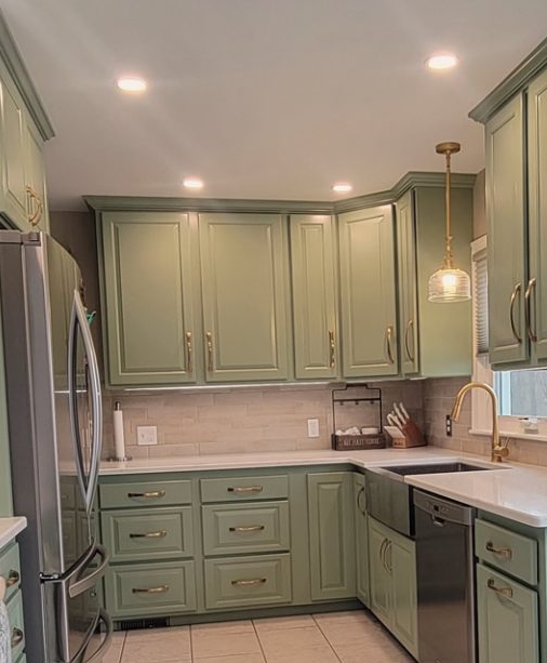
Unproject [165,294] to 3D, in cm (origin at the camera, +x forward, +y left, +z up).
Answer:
(389, 62, 21)

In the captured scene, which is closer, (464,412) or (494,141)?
(494,141)

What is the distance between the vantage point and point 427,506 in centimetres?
250

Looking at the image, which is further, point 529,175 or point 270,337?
point 270,337

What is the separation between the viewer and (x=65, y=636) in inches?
83.4

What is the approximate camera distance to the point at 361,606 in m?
3.67

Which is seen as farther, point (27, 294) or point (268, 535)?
point (268, 535)

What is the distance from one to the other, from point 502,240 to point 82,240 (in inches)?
102

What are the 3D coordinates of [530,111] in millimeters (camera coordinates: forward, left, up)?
(2373, -934, 795)

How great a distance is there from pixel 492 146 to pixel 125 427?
2.69 meters

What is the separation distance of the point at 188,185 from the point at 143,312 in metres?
0.76

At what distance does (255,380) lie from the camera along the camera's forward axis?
394cm

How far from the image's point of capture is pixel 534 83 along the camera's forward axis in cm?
234

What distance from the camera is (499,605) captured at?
6.45 ft

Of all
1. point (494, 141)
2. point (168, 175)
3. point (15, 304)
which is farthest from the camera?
point (168, 175)

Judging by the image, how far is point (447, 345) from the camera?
365 centimetres

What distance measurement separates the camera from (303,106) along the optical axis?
2695 mm

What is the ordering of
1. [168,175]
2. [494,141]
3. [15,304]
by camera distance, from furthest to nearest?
[168,175]
[494,141]
[15,304]

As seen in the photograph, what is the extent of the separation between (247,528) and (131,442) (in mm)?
996

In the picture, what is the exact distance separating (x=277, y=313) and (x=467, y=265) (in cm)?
115

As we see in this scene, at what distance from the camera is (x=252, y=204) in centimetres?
400

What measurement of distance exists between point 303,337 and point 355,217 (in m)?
0.79

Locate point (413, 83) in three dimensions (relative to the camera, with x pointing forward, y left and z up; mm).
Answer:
(2505, -531, 928)
